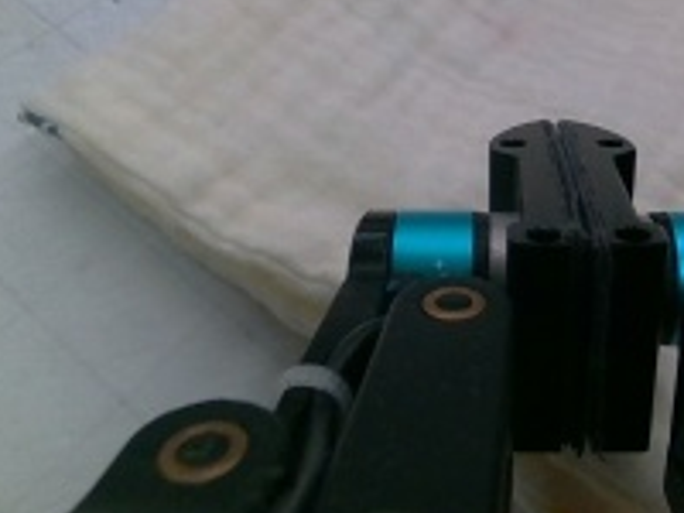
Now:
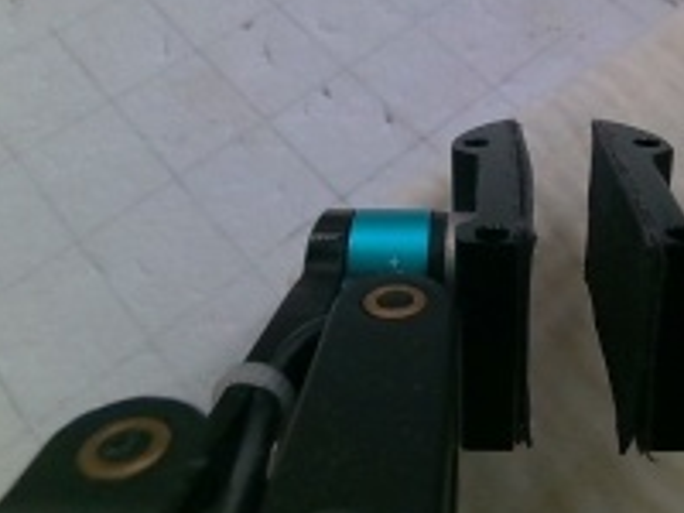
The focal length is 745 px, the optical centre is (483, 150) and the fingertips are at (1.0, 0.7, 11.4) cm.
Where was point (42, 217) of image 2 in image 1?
out of view
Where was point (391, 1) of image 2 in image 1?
out of view
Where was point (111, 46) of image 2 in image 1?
out of view
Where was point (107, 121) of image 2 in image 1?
out of view
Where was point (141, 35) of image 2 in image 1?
out of view
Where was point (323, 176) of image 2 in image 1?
[113, 70]
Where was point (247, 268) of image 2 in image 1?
[39, 154]
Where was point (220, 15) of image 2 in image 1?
out of view
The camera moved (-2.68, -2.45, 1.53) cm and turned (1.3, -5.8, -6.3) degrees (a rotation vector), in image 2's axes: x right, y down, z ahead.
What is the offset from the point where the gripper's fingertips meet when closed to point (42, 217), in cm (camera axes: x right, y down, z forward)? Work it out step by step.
In image 1: out of view, so can't triangulate
Depth ≈ 13.0 cm
Right of the camera = (x - centre x) · depth / focal length = (42 - 483) · 13.0 / 745 = -7.7 cm
Down from the camera = (y - centre y) · depth / focal length = (217 - 150) · 13.0 / 745 = 1.2 cm
Offset = (right, down, depth) - fingertips = (-7.7, 1.2, 13.0) - (1.0, 0.7, 11.4) = (-8.7, 0.5, 1.6) cm
Would closing now pinch that exact spot? no
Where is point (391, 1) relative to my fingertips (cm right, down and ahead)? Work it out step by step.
In image 1: out of view, so can't triangulate
Depth ≈ 16.6 cm
Right of the camera = (x - centre x) · depth / focal length = (391 - 483) · 16.6 / 745 = -2.0 cm
Down from the camera = (y - centre y) · depth / focal length = (1 - 150) · 16.6 / 745 = -3.3 cm
Offset = (right, down, depth) - fingertips = (-2.0, -3.3, 16.6) - (1.0, 0.7, 11.4) = (-3.0, -4.0, 5.2) cm
Would closing now pinch that exact spot? no
